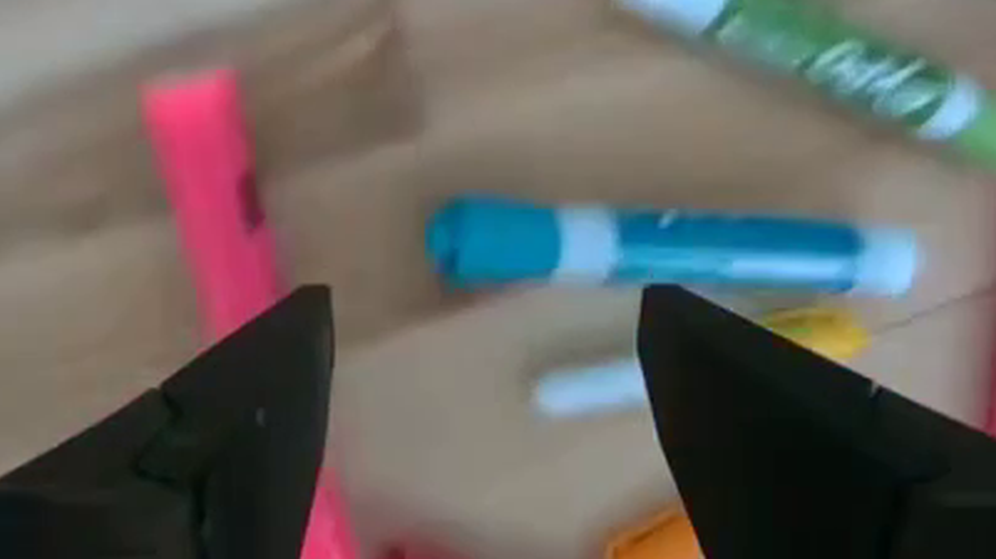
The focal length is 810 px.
Q: Determine the left-right offset of the blue marker at pixel (664, 252) from the fingertips. Measure in millimeters. No need to be exact. Answer in JSON. Positive means right.
A: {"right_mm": 46}
Q: I'd like the distance from the camera to the blue marker at pixel (664, 252). Measure in millimeters. No need to be exact. Answer in JSON.
A: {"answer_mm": 186}
Q: Robot, how far forward along the tool axis is the pink marker at pixel (219, 232) from your fingertips (millimeters)? No need to be exact. Answer in JSON.
A: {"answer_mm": 61}
Q: Does the pink marker at pixel (219, 232) lie left or right of the jaws? Answer in JSON.
A: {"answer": "left"}
